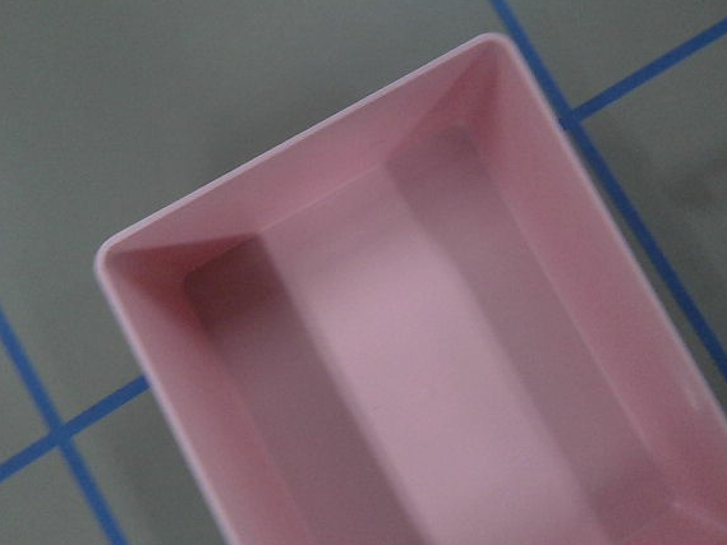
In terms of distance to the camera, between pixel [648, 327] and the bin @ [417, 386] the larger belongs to the bin @ [417, 386].
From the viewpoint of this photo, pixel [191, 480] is 40.0 centimetres away.
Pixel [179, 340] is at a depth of 38.4 centimetres.
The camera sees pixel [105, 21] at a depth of 43.0 centimetres.
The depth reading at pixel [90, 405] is 40.4 centimetres.
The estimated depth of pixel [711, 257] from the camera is 41.3 centimetres.
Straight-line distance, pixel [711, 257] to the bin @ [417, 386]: 22.7 centimetres.
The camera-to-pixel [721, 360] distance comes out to 40.7 centimetres.
